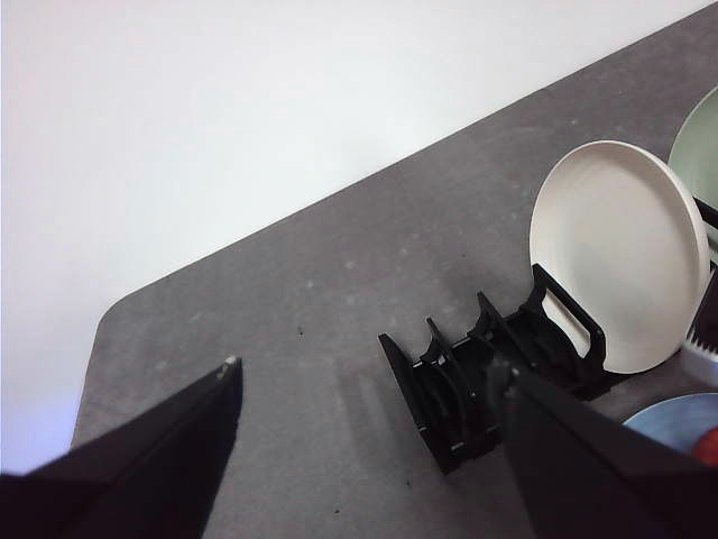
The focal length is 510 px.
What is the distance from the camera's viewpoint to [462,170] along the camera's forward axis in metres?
0.800

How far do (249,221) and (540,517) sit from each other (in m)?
0.813

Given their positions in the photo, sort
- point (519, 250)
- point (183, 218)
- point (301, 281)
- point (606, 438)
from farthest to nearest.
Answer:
point (183, 218)
point (301, 281)
point (519, 250)
point (606, 438)

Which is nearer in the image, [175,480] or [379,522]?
[175,480]

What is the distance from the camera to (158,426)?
9.4 centimetres

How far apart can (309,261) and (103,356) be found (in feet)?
1.150

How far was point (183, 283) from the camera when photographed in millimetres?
857

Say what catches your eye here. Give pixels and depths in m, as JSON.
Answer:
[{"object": "cream-white plate", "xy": [617, 253], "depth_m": 0.454}]

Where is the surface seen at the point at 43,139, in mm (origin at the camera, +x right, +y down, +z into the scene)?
(-448, -181, 708)

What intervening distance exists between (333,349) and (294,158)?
352mm

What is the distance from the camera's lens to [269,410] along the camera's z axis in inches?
23.57

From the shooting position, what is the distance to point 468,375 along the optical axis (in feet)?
1.736

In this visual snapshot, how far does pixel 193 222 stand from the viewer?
845 millimetres

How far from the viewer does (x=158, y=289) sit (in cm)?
87.3

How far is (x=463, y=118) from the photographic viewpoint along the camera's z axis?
0.871 metres

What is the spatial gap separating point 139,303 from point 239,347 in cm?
27.1

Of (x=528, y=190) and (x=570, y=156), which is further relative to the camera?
(x=528, y=190)

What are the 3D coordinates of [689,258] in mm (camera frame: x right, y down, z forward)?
(238, -8, 379)
